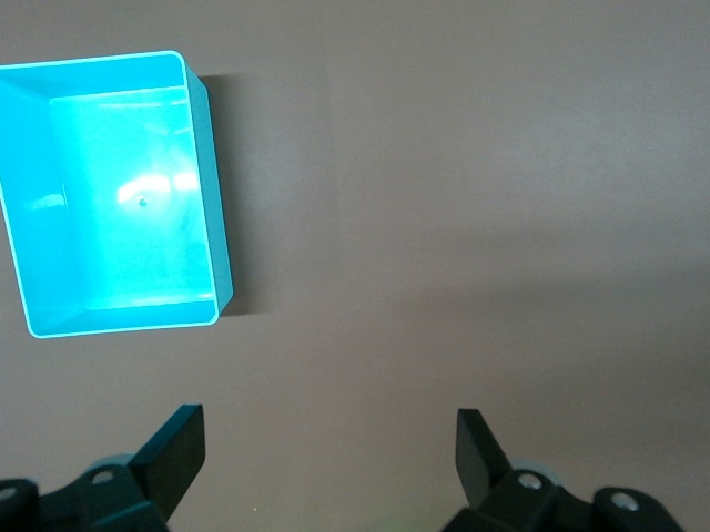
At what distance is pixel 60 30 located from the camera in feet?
1.866

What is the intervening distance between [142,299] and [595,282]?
26.07 inches

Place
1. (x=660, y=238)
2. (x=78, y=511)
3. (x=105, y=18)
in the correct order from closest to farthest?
(x=78, y=511)
(x=105, y=18)
(x=660, y=238)

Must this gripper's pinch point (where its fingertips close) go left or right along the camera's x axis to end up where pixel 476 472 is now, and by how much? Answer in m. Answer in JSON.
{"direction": "right", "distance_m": 0.044}

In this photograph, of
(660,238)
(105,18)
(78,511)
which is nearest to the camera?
(78,511)

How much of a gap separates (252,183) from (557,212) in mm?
433

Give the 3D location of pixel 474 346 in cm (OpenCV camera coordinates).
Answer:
(17.2, 11.2, 63.8)

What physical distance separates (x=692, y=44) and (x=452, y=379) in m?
0.564

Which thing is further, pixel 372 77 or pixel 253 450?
pixel 253 450

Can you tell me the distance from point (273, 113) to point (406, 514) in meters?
0.642

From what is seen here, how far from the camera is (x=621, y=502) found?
9.5cm

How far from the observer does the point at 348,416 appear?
0.654 meters

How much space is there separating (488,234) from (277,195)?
303 mm

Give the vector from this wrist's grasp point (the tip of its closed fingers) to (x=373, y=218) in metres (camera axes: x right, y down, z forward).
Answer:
(0.031, -0.136, 0.444)

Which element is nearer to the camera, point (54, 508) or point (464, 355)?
point (54, 508)

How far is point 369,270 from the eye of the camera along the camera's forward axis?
62.0 centimetres

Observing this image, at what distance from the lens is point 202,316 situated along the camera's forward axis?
1.819 feet

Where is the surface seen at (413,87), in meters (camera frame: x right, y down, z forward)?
(0.074, -0.250, 0.581)

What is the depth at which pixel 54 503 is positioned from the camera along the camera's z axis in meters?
0.103

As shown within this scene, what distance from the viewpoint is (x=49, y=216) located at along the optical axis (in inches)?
22.75

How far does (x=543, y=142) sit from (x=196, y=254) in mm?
513

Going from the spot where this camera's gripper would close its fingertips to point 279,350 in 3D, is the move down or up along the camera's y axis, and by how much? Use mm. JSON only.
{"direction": "down", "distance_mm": 57}

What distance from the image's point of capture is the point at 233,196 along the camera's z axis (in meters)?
0.603

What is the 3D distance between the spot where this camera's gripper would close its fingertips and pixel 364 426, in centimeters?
52.3

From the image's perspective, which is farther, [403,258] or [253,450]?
[253,450]

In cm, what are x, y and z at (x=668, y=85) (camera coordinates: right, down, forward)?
(42.3, -25.3, 58.2)

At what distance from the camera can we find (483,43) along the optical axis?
1.880 feet
